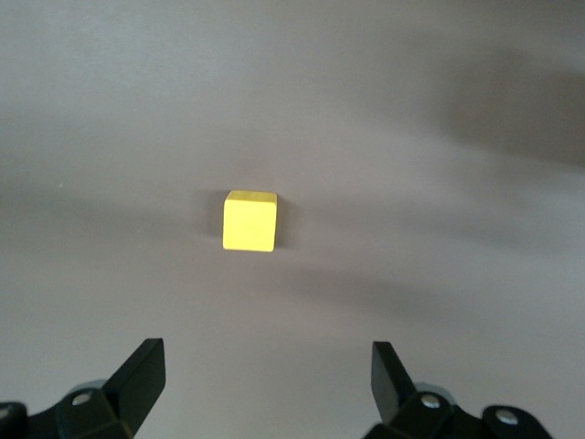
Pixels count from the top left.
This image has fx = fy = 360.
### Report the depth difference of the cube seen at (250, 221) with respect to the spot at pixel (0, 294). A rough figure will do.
That's about -6 cm.

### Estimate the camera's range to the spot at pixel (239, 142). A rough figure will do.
Approximately 37 cm.

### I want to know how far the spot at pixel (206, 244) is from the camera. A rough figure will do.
Somewhere near 40 cm.

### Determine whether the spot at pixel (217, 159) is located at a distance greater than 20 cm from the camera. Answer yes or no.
yes

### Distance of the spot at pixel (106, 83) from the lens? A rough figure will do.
35 cm.

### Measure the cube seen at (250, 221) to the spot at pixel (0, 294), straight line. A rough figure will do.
That's roughly 31 cm.

